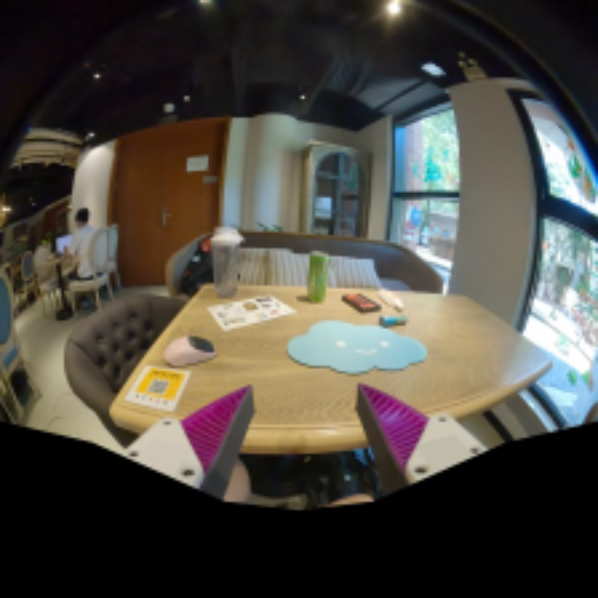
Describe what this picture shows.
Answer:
A gripper with purple ridged pads points towards a wooden table holding several small items, in a room that looks like a café with large windows and a sofa.
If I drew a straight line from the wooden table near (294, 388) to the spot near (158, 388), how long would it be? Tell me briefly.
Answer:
roughly 0.23 metres
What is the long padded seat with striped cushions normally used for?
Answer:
It is normally used for sitting on.
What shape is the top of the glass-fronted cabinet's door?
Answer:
The top of the cabinet's door is arched.
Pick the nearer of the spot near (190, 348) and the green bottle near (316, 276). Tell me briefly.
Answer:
The spot near (190, 348) is closer to the camera.
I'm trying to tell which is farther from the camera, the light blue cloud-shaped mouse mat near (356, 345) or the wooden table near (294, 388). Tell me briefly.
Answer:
I think the light blue cloud-shaped mouse mat.
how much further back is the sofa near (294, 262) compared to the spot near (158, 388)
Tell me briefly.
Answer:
Around 1.21 metres, I think.
